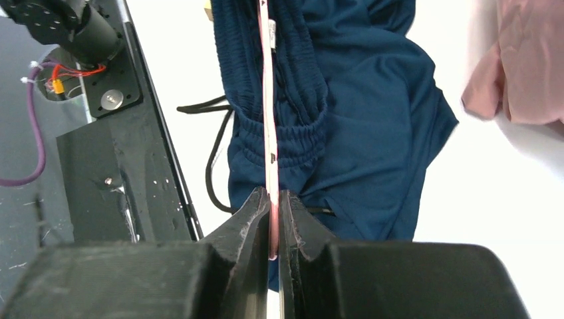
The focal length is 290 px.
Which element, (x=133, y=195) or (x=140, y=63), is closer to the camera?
(x=133, y=195)

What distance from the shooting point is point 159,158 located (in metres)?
0.345

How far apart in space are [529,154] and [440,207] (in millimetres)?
114

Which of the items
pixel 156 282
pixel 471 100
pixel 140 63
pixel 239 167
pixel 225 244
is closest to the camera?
pixel 156 282

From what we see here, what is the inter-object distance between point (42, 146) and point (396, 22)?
46.6 centimetres

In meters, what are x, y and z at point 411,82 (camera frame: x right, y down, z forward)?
(0.142, -0.081, 0.307)

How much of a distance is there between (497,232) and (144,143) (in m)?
0.406

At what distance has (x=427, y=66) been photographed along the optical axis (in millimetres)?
301

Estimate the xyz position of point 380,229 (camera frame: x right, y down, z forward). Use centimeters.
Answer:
(9.5, 6.7, 27.0)

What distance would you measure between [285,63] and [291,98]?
4.2cm

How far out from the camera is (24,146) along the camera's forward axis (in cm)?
36.9

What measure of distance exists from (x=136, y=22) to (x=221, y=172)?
0.264 metres

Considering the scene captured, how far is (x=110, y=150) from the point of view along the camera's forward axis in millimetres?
353

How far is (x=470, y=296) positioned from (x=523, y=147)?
372mm

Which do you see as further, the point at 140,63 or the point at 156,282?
the point at 140,63

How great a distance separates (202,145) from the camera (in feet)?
1.138

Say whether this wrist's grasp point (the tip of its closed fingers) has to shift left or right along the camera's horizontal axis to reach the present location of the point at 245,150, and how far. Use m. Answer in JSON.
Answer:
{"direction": "left", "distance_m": 0.029}

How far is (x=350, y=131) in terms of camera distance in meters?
0.298

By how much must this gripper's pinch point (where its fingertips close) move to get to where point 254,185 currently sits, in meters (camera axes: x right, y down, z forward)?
(-0.021, 0.006, 0.115)

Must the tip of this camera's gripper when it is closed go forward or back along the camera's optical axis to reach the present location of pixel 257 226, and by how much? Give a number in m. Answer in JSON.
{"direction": "back", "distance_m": 0.061}

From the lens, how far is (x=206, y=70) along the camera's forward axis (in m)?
0.374

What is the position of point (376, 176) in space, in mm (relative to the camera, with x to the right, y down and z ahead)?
(96, 18, 285)

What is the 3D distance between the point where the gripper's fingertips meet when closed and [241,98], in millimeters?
180

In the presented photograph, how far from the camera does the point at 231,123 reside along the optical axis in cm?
35.2

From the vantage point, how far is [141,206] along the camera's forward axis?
330mm

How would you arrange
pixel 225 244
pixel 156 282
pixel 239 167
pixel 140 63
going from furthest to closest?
pixel 140 63 > pixel 239 167 > pixel 225 244 > pixel 156 282

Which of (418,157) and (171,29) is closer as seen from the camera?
(418,157)
